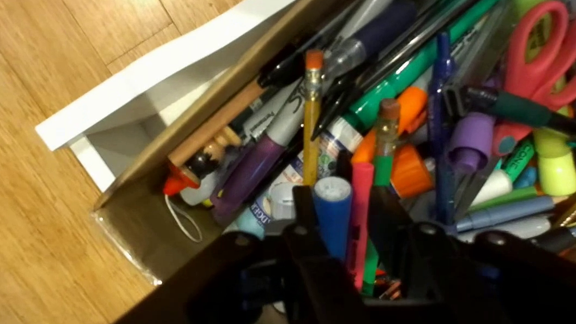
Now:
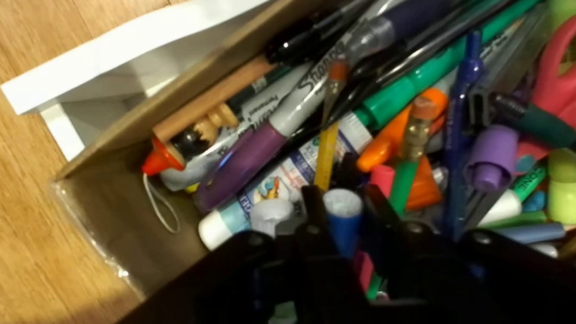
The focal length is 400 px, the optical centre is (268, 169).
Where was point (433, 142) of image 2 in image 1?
[419, 135]
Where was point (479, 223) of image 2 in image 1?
[471, 204]
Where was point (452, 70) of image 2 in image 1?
[428, 68]
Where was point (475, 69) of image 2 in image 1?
[447, 66]
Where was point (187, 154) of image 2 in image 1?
[200, 174]
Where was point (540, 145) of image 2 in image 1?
[519, 127]
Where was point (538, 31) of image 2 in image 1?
[503, 23]
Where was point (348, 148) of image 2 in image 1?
[342, 149]
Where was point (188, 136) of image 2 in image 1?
[199, 158]
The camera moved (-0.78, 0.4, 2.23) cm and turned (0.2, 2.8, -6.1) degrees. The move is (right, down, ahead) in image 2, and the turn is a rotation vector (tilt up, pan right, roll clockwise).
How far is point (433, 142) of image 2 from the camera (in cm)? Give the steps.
In image 1: (419, 135)
Lens distortion: small
Without the rotation = (419, 135) rotated by (-0.2, -2.8, 6.1) degrees = (400, 152)
Shift in x = 400 - 433 = -33 px
Pixels from centre = 400 - 268 = 132 px
Depth = (focal length * move right - pixels from centre * move ahead) / shift = (400 * (-0.78) - 132 * 2.23) / (-33) = (-312 - 294.36) / (-33) = -606.36 / (-33) = 18.4 cm
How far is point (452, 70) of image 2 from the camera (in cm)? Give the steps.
In image 1: (428, 68)
Lens distortion: small
Without the rotation = (428, 68) rotated by (-0.2, -2.8, 6.1) degrees = (415, 88)
Shift in x = 415 - 452 = -37 px
Pixels from centre = 415 - 268 = 147 px
Depth = (focal length * move right - pixels from centre * move ahead) / shift = (400 * (-0.78) - 147 * 2.23) / (-37) = (-312 - 327.81) / (-37) = -639.81 / (-37) = 17.3 cm
